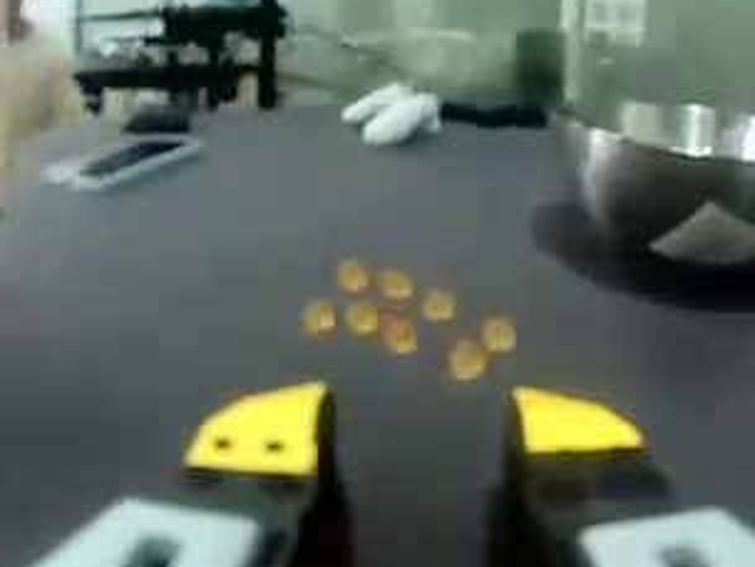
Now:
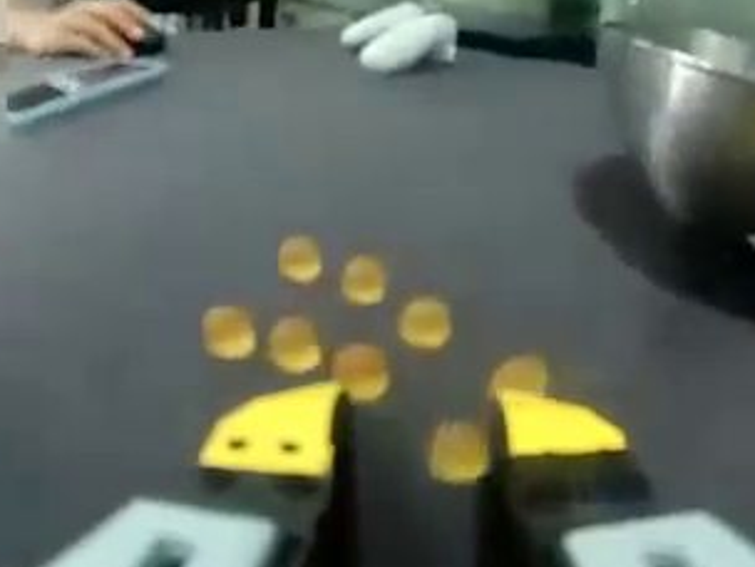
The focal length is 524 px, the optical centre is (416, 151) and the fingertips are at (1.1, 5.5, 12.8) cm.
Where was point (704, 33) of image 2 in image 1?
[627, 103]
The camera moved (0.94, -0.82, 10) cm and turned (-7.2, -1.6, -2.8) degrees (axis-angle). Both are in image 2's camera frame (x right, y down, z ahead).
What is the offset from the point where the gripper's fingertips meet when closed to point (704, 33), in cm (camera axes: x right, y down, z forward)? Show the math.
Match in image 1: (627, 103)
Lens distortion: too large to triangulate
Estimated depth ≈ 27.6 cm
Right of the camera ≈ 17.3 cm
Down from the camera ≈ -7.1 cm
From the fingertips = (right, down, depth) − fingertips = (17.3, -7.1, 27.6) − (1.1, 5.5, 12.8) = (16.2, -12.6, 14.8) cm
If I closed now, would that point be between the fingertips? no
